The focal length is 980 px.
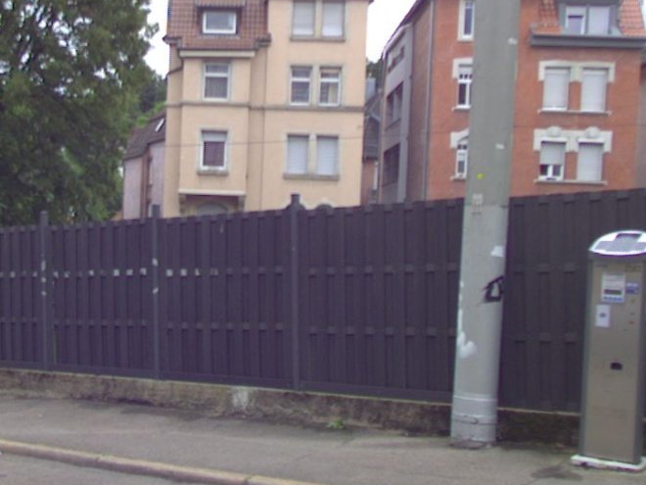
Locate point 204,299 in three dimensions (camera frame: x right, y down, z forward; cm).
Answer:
(-130, 60, 1058)

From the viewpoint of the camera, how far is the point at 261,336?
1019cm

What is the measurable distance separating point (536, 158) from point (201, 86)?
15.1 meters

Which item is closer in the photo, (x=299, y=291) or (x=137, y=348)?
(x=299, y=291)

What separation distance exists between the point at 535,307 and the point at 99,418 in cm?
453

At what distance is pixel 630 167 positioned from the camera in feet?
150

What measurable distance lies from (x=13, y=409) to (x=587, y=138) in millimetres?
38236

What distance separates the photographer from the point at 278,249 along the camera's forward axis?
10.1m

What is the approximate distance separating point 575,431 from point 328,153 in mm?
36892

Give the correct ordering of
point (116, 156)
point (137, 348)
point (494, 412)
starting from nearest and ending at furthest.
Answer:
point (494, 412), point (137, 348), point (116, 156)

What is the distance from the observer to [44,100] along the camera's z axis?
2191cm

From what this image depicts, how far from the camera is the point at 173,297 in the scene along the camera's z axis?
1080 centimetres

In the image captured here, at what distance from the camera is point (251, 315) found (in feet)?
33.7

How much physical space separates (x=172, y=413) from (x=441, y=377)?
2932mm

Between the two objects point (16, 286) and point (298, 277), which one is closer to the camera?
point (298, 277)

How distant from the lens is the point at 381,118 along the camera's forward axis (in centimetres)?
5976

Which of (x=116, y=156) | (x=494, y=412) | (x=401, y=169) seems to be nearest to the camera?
(x=494, y=412)

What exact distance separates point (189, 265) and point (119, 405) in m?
1.80

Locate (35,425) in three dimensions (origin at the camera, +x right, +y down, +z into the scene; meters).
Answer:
(-2.98, 1.85, 9.81)

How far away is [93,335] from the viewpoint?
37.6 feet

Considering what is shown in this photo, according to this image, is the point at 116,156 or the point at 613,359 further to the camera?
the point at 116,156

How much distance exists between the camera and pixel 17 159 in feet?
73.9

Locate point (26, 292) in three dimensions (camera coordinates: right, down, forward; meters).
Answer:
(-3.78, 0.61, 12.05)
